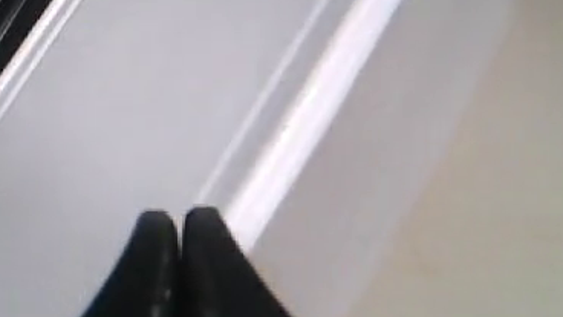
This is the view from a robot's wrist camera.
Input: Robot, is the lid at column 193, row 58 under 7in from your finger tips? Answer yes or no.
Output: yes
